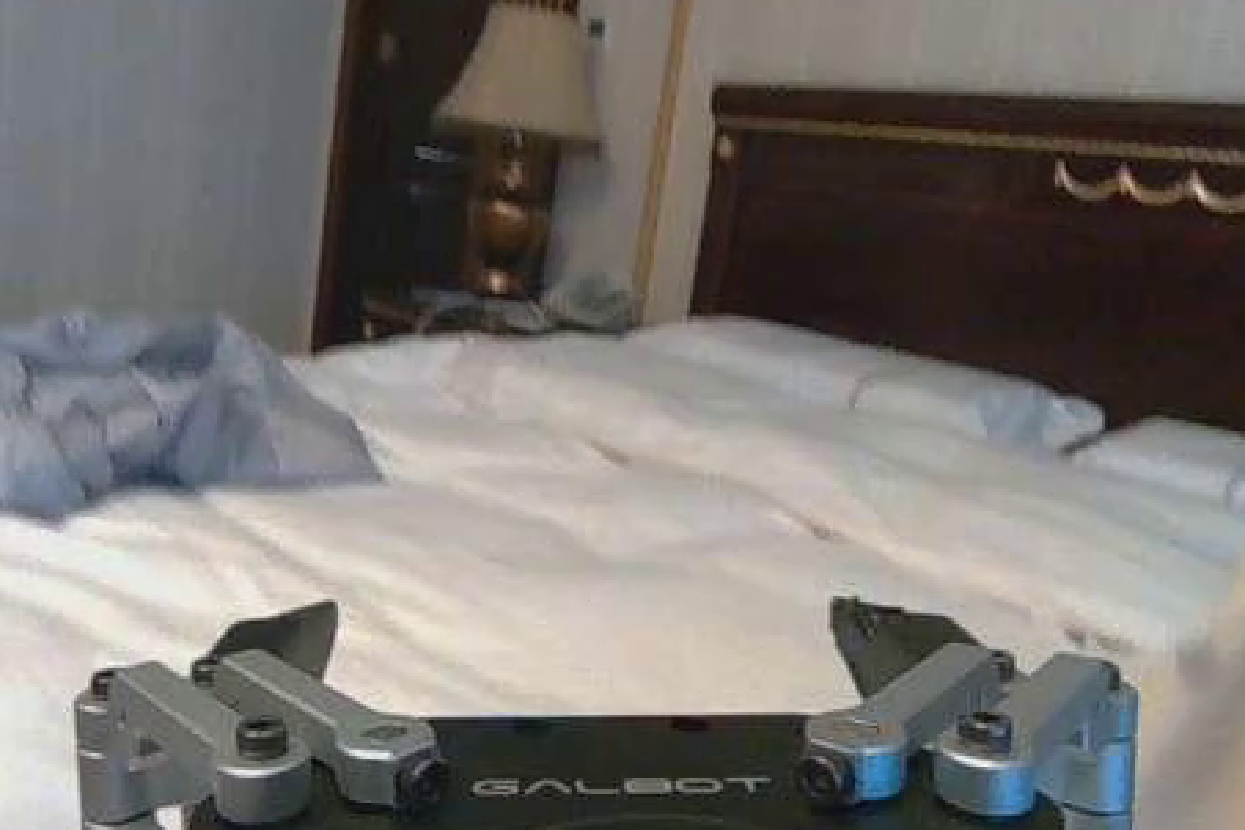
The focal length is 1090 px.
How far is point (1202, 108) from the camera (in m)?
1.784
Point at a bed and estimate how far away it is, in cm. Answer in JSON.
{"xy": [474, 498], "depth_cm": 109.8}
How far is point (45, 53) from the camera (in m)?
3.185
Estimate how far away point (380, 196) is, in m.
3.851
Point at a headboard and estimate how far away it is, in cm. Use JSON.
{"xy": [1048, 226], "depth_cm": 197.6}
